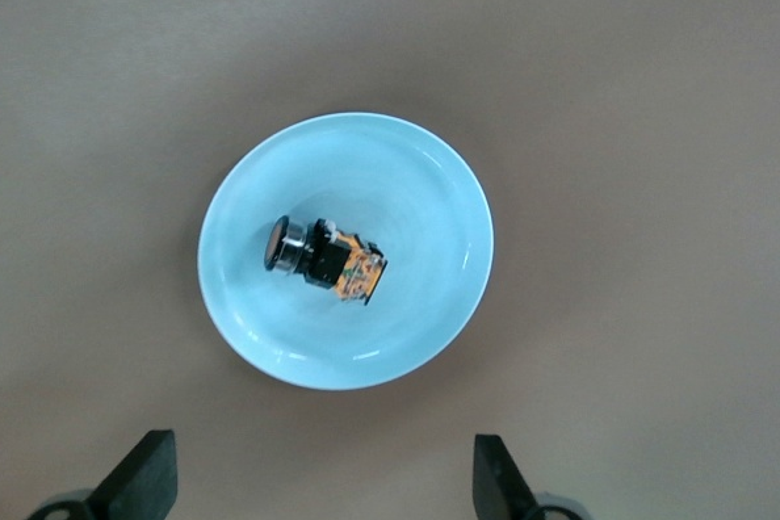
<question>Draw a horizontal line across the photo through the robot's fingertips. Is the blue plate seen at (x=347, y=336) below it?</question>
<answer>no</answer>
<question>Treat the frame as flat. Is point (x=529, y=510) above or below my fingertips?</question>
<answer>below</answer>
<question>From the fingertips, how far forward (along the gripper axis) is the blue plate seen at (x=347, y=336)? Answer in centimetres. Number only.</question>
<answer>19.2</answer>
